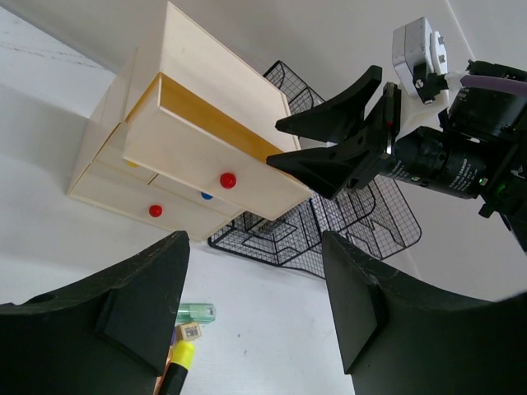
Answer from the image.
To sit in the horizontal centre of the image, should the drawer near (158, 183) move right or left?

Right.

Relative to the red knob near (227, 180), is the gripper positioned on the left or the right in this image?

Right.

